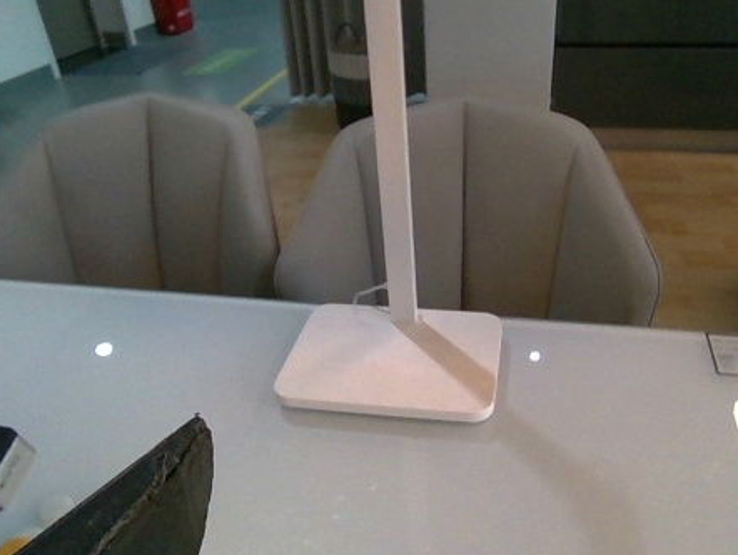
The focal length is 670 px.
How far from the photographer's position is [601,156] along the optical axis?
88.2 centimetres

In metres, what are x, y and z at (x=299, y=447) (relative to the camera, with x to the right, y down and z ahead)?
(-0.064, 0.159, 0.628)

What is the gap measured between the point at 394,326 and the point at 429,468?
0.197 meters

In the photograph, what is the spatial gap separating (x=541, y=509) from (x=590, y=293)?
16.01 inches

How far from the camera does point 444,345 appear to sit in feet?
2.334

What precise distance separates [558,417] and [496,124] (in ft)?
1.420

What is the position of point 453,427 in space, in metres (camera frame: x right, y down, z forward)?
(0.082, 0.144, 0.632)

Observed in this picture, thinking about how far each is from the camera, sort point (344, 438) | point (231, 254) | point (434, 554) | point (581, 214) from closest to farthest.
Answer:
point (434, 554) → point (344, 438) → point (581, 214) → point (231, 254)

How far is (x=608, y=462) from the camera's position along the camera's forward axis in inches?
22.71

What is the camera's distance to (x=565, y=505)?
0.541 meters

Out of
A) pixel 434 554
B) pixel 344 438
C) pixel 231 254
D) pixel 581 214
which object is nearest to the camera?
pixel 434 554

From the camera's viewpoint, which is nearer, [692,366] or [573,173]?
[692,366]

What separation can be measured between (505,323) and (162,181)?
58.4cm

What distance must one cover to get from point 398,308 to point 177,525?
648 millimetres

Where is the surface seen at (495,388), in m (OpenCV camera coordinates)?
(0.125, 0.110, 0.646)

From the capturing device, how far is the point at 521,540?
518 millimetres

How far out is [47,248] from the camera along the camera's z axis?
107.4 centimetres

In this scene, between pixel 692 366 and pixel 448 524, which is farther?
pixel 692 366

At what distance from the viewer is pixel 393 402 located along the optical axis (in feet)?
2.097

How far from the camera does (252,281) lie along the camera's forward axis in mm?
997

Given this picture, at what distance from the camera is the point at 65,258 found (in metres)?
1.096

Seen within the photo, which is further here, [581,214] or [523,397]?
[581,214]

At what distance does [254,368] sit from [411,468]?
0.748ft
